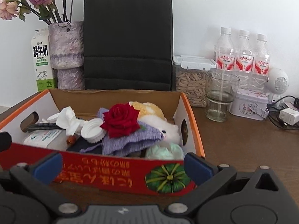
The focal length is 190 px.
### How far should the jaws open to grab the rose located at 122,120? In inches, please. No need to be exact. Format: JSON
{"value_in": 2}

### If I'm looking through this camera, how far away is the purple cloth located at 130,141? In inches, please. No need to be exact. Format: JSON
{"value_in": 10}

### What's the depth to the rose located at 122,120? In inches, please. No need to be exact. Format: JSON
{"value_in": 10}

